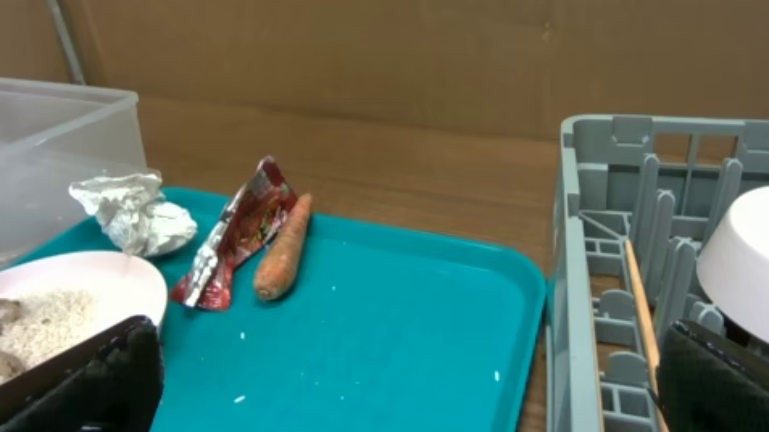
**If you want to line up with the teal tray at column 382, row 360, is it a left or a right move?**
Left

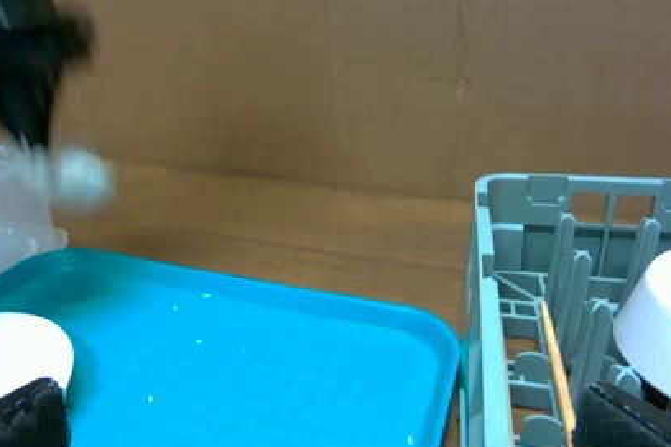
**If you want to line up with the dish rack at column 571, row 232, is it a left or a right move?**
Right

